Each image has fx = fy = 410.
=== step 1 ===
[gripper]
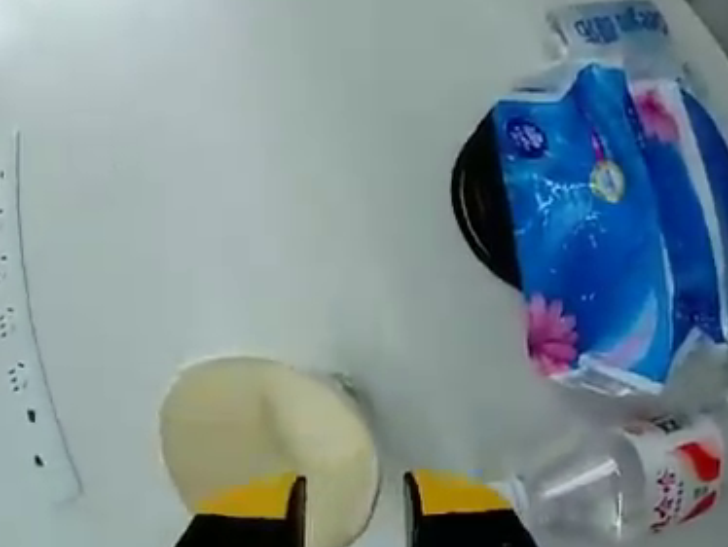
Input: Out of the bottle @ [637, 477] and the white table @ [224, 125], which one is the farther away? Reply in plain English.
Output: The white table is more distant.
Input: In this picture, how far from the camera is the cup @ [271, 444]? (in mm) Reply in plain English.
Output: Approximately 115 mm.
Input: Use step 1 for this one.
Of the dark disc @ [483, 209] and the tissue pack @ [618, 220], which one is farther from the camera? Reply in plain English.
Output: The dark disc, it's more distant.
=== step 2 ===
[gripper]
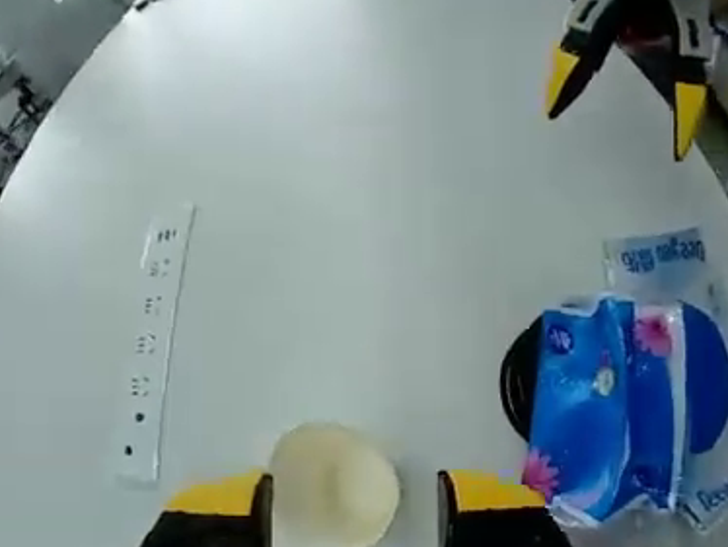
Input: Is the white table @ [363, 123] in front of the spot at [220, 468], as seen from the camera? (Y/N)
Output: N
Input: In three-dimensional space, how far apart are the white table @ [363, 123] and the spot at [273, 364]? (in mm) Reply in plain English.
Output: My estimate is 271 mm.
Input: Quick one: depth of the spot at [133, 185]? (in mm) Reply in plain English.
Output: Roughly 473 mm from the viewpoint.
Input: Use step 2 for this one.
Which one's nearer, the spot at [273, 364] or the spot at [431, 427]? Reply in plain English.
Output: The spot at [431, 427] is the nearer one.
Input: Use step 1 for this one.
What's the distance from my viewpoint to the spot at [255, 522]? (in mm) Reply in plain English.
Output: 82 mm.
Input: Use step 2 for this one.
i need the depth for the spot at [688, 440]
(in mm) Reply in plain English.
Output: Roughly 177 mm.
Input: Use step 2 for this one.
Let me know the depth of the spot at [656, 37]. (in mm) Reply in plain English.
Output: 216 mm or so.
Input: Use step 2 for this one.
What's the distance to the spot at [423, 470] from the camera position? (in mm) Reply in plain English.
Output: Maybe 250 mm.
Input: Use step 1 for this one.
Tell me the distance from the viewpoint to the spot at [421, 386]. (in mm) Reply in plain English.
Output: The spot at [421, 386] sits about 187 mm away.
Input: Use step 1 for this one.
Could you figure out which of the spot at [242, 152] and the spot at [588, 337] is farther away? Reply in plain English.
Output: I'd go with the spot at [242, 152].
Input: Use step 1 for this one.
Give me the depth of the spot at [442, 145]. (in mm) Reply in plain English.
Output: Depth: 203 mm.
